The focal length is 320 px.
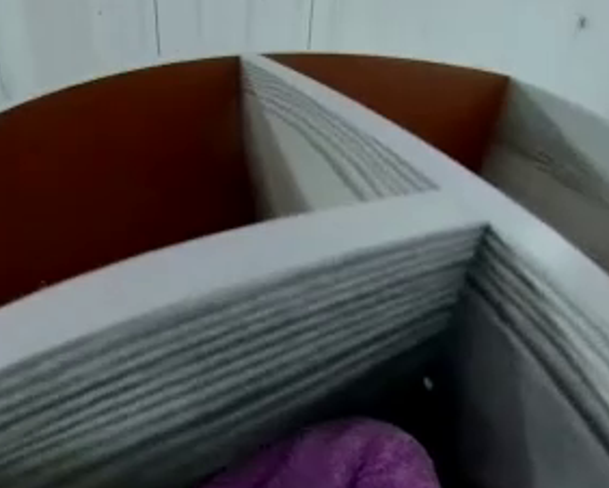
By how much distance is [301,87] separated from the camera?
0.126 metres

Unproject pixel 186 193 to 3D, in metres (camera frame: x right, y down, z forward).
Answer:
(-0.088, -0.039, 0.256)

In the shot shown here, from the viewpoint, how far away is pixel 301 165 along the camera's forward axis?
13.7 cm

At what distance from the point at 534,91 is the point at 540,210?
0.383 ft

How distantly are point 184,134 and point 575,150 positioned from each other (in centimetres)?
31.2

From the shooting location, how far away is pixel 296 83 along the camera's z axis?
0.132 metres

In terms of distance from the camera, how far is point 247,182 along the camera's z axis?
26.5cm

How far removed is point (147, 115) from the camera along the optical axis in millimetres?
215

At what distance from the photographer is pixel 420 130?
29.2 cm

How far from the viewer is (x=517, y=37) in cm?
208.7

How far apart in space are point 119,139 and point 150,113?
2.5 cm

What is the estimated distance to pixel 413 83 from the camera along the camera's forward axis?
10.45 inches

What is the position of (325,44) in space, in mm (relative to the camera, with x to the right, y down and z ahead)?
(62, -1093, 1744)

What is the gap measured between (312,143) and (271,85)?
0.057m

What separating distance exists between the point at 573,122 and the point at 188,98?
0.304 metres

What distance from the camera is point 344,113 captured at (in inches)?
3.83

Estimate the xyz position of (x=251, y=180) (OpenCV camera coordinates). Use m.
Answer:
(-0.040, -0.048, 0.256)

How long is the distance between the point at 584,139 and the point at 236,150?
286mm
